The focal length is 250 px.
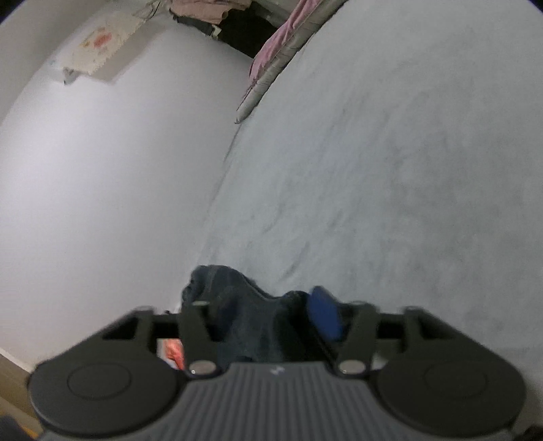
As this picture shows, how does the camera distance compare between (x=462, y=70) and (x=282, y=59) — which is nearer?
(x=462, y=70)

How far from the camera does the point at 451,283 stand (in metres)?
0.10

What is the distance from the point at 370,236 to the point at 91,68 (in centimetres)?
234.5

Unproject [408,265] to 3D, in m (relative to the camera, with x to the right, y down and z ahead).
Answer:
(0.079, 0.020, 0.136)

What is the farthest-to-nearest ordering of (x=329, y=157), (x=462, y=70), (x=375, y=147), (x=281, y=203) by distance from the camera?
(x=281, y=203)
(x=329, y=157)
(x=375, y=147)
(x=462, y=70)

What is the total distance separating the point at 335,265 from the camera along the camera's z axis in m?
0.20

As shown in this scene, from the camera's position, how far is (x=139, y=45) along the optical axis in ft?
5.04

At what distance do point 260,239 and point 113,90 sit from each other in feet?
6.61

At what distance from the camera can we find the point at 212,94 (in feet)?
5.86

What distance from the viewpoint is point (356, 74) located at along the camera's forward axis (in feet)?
0.92

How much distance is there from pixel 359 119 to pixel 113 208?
1663 mm

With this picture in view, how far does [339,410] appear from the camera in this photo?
4.1 centimetres

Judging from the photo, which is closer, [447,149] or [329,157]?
[447,149]

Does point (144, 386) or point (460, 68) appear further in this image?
point (460, 68)

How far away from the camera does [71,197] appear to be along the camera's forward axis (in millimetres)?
1277

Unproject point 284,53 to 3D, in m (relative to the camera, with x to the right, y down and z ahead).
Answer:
(0.032, -0.673, 0.773)

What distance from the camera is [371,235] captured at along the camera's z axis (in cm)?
17.4

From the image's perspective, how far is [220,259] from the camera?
1.860 feet

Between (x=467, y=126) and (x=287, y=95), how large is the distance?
56.6 cm

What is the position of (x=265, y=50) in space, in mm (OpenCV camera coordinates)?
(-56, -907, 1012)

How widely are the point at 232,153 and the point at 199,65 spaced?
1.35 meters

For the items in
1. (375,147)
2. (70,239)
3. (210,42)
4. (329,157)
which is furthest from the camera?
(210,42)

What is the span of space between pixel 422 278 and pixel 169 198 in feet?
5.57
